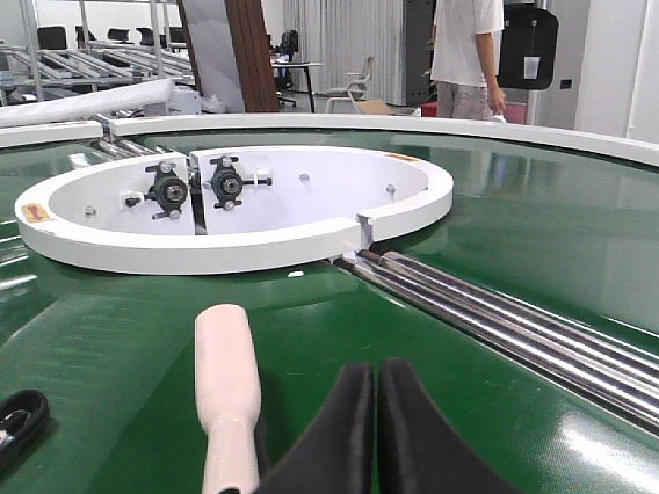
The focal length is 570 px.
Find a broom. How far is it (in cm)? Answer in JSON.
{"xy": [226, 393], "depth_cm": 33.1}
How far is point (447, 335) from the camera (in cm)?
51.7
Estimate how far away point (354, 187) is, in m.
1.14
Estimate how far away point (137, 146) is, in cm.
138.3
